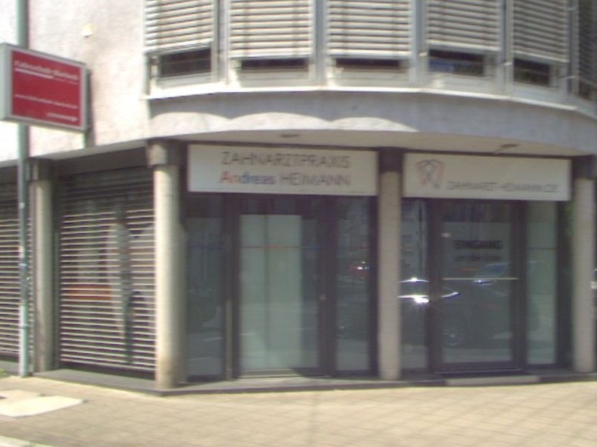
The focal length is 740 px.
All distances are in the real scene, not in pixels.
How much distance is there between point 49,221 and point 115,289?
54.8 inches

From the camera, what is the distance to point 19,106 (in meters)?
8.47

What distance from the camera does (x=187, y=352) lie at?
8740 mm

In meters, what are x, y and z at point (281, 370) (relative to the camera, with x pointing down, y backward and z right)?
(1.71, -8.93, -0.20)

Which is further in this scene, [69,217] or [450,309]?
[69,217]

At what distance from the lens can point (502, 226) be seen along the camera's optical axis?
9.60 metres

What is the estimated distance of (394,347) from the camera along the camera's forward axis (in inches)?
345

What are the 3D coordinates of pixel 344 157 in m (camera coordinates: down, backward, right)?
(-0.75, -8.84, 0.56)

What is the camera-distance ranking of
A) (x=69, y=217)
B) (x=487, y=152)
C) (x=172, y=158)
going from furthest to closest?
(x=69, y=217) → (x=487, y=152) → (x=172, y=158)

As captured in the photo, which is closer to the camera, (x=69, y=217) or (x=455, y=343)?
(x=455, y=343)

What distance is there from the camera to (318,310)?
9.11m

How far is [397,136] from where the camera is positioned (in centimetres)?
815

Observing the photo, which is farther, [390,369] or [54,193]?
[54,193]

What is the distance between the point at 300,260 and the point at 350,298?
777mm

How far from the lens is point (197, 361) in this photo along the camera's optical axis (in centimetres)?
882

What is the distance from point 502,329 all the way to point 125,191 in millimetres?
5126

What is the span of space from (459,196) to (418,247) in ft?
2.66

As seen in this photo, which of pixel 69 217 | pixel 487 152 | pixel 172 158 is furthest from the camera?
pixel 69 217

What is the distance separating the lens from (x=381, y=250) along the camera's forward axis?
891 centimetres

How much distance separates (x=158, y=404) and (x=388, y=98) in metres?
3.97

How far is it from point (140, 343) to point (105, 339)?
737 millimetres

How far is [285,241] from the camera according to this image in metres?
9.09

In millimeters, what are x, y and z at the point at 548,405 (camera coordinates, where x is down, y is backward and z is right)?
(1872, -7626, 2683)
